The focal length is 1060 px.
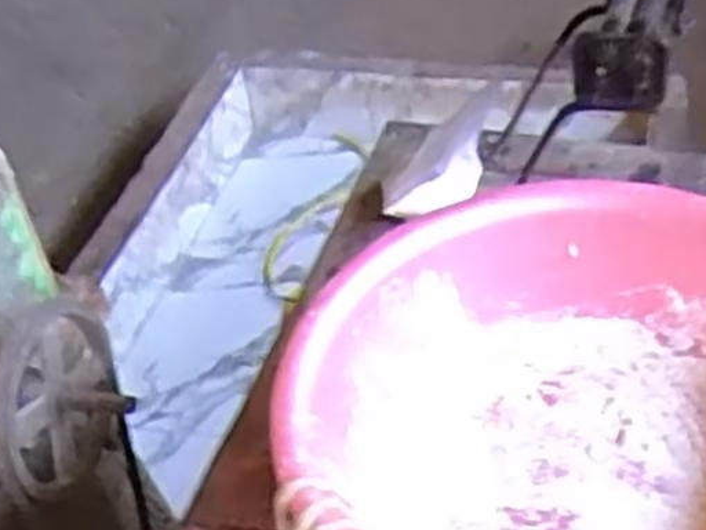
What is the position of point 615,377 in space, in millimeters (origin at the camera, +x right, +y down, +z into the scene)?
(213, 91, 840)

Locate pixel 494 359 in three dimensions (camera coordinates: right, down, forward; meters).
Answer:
(0.116, 0.077, 0.857)

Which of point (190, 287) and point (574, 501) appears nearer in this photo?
point (574, 501)

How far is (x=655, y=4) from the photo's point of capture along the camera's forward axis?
2.842 ft

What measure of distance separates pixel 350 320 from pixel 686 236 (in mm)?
278

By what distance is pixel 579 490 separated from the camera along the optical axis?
757 millimetres

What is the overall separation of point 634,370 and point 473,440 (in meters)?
0.146

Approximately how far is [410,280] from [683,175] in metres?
0.391

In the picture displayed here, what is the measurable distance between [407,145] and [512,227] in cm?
35.5

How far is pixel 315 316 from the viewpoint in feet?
2.563

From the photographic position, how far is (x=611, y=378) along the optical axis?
2.756 feet

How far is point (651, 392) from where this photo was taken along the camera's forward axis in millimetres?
824

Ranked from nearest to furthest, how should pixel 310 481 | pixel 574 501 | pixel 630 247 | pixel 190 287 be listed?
pixel 310 481, pixel 574 501, pixel 630 247, pixel 190 287

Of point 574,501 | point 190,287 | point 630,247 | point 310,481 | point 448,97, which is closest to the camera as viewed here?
point 310,481

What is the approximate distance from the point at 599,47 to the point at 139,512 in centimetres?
85.5

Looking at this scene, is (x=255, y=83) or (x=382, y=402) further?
(x=255, y=83)

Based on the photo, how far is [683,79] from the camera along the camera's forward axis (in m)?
2.322

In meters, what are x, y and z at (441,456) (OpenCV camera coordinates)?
(0.068, 0.144, 0.795)

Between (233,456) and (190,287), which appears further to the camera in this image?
(190,287)

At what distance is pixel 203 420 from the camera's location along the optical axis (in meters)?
2.092

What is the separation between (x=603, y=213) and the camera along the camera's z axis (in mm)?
849

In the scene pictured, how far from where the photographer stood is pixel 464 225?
2.792 feet
